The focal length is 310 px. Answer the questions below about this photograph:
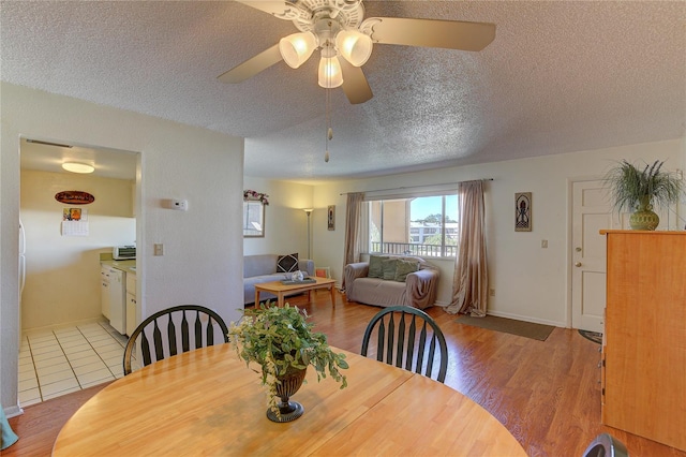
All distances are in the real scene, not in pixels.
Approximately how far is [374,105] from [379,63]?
2.09ft

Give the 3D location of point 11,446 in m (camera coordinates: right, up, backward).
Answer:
(-1.94, -1.28, -1.79)

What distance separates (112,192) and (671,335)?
614 cm

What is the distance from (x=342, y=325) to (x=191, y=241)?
87.6 inches

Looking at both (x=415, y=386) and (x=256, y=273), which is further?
(x=256, y=273)

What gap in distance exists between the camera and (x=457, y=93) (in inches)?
88.9

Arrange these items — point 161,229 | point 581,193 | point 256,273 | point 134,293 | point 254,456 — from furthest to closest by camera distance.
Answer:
point 256,273
point 581,193
point 134,293
point 161,229
point 254,456

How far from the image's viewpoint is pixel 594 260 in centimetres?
386

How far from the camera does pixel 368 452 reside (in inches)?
33.8

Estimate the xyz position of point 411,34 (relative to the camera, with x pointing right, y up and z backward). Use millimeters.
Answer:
(250, 710, -1126)

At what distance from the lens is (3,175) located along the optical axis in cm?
203

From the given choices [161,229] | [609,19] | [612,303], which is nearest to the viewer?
[609,19]

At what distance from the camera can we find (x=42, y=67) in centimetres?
184

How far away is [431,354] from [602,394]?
1.61m

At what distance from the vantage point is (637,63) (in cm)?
183

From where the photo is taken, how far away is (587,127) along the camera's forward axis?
2979 millimetres

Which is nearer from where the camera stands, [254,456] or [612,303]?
[254,456]

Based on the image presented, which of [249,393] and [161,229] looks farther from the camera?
[161,229]

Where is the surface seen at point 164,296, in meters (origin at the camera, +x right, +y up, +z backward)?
(-1.59, -0.61, -2.74)

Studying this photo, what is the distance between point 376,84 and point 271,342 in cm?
182

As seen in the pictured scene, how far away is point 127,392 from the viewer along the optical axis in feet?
3.74

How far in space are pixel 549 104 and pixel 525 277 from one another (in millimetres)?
2697

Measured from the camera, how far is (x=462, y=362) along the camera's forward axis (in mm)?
3018
